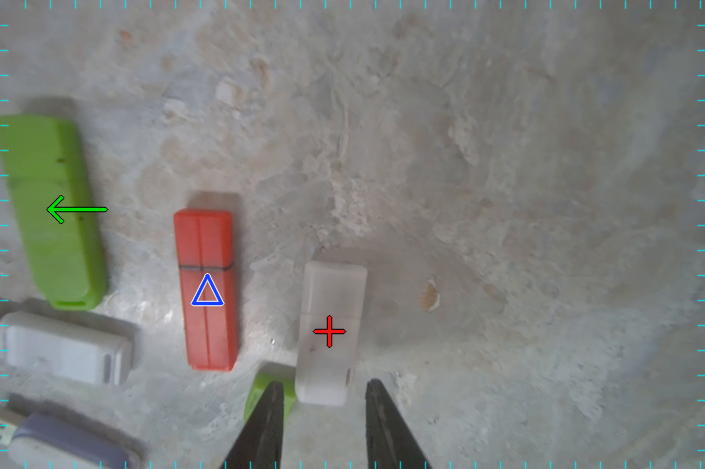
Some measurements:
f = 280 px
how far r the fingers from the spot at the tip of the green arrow approx 10.4 cm
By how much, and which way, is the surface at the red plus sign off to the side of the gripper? Probably 0.1 cm right.
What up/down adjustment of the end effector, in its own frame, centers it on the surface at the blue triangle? You need 2.9 cm up.
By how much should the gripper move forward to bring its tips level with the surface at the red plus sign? That'd be 1.4 cm.
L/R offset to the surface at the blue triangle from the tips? Around 4.0 cm left.
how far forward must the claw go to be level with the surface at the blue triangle About 1.5 cm along the axis.
